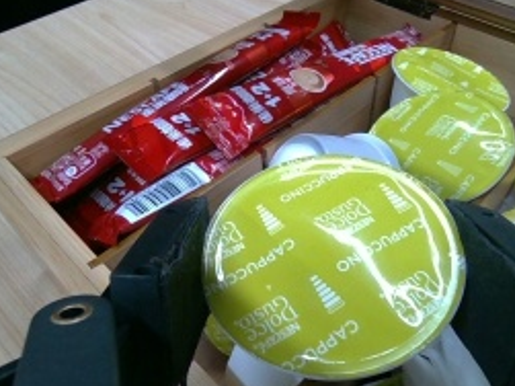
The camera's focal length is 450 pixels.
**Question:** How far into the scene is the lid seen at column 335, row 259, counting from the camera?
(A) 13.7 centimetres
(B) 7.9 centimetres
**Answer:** (B)

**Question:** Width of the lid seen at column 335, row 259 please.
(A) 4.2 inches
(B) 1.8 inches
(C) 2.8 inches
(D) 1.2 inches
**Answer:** (B)

